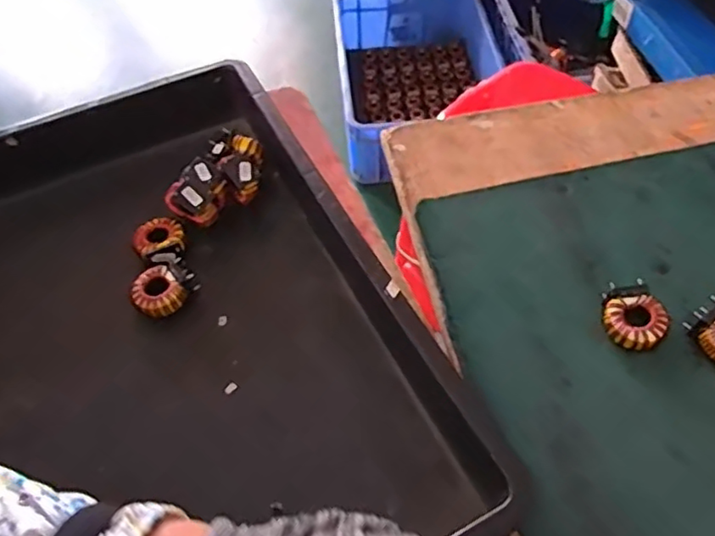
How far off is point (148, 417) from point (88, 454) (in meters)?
0.05

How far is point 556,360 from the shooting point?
498 mm

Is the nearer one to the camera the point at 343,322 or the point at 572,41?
the point at 343,322

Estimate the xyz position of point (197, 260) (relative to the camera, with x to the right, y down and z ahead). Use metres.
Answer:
(-0.156, -0.007, 0.604)

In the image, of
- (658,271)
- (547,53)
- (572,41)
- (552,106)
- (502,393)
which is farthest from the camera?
(572,41)

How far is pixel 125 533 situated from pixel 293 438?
22.4 cm

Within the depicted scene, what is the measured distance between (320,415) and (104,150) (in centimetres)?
37.8

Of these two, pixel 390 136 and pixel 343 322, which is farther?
pixel 390 136

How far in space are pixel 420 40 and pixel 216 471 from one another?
158.2 centimetres

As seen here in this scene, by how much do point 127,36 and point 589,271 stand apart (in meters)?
2.00

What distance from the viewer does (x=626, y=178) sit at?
1.961 feet

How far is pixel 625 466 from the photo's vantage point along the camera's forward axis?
0.44 meters

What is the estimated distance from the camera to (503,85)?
1023mm

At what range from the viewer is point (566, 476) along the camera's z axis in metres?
0.44

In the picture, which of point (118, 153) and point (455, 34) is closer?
point (118, 153)

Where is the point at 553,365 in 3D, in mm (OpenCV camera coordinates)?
(159, 79, 495)

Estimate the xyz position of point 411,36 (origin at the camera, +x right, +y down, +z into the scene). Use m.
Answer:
(0.162, -0.686, 1.794)

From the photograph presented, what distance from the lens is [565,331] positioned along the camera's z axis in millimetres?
514

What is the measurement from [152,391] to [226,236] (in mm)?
175

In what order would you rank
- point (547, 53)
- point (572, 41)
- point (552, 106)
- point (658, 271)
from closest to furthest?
point (658, 271) < point (552, 106) < point (547, 53) < point (572, 41)

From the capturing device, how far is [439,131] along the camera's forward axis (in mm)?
660

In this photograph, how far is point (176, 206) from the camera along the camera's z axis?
1.980 feet

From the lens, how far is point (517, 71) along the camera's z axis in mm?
1041
